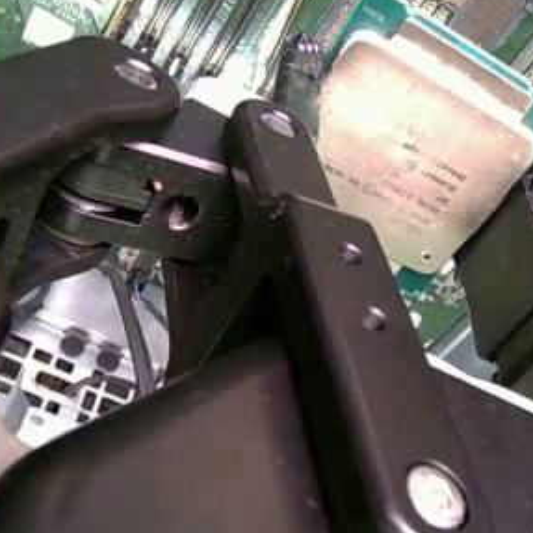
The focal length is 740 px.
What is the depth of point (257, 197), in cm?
10.0
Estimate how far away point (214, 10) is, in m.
0.23
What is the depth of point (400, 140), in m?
0.14
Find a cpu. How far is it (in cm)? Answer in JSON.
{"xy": [429, 155], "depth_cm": 14.4}
